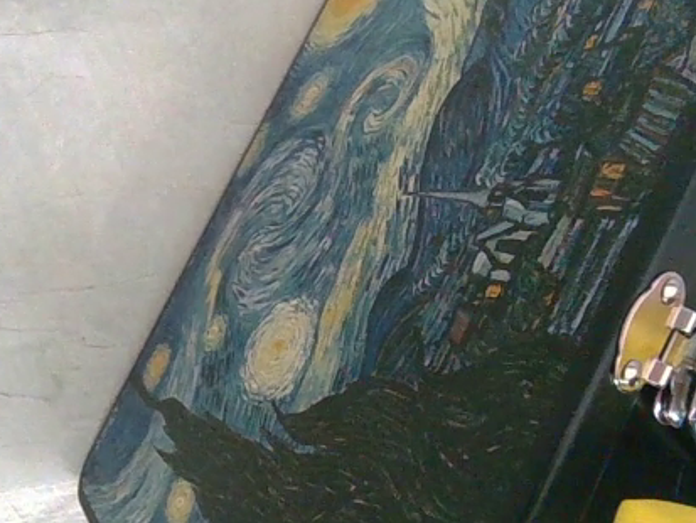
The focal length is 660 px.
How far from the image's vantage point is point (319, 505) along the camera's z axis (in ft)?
0.479

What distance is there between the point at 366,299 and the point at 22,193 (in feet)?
0.443

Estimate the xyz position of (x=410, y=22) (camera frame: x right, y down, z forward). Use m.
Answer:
(0.019, -0.075, 0.213)

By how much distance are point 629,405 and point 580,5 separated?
3.65 inches

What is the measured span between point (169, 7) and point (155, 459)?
161 mm

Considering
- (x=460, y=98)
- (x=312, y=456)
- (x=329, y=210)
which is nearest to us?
(x=312, y=456)

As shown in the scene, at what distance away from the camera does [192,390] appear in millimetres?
209

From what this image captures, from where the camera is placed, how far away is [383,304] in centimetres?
16.1

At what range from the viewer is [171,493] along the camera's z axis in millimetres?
191

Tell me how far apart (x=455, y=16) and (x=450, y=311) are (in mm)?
96

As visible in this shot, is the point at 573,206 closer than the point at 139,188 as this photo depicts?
Yes

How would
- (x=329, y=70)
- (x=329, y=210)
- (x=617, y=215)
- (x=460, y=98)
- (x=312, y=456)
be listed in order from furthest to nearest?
(x=329, y=70) → (x=329, y=210) → (x=460, y=98) → (x=312, y=456) → (x=617, y=215)

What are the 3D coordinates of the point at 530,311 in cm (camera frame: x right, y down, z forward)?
(3.5, 1.0, 13.0)

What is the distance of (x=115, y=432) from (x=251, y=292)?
8.2 centimetres

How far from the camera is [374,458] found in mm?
140

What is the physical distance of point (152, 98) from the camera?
0.796 ft

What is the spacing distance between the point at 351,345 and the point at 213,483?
0.058 m

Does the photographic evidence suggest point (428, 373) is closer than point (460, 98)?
Yes

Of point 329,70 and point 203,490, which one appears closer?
point 203,490

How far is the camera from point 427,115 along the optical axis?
18.3 centimetres

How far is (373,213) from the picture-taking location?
0.181 meters

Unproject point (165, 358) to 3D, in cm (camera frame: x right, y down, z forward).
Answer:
(-6.6, 3.5, 23.3)

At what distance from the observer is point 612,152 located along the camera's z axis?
0.437ft
